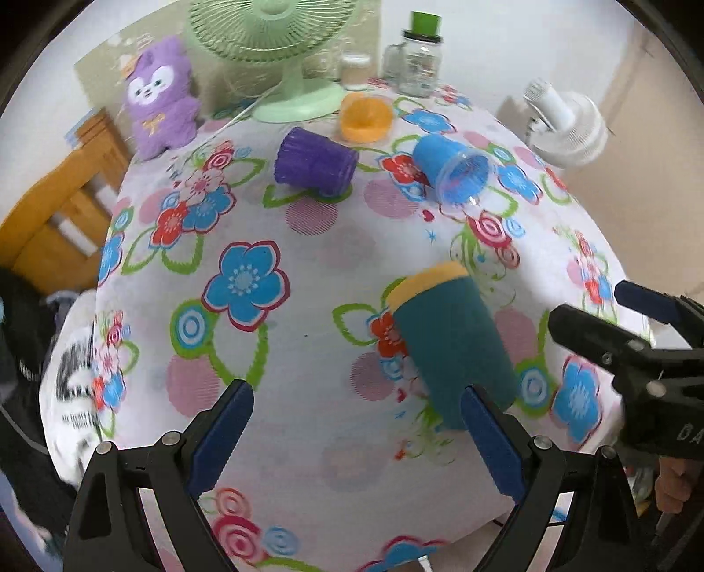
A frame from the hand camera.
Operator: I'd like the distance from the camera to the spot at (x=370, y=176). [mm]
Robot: 292 mm
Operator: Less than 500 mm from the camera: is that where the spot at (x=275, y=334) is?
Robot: yes
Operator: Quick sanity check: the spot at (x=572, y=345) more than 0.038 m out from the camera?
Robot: yes
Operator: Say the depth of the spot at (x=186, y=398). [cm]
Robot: 19.3 cm
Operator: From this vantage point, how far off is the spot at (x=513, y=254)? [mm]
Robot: 254 mm
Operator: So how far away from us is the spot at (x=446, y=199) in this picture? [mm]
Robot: 275 mm
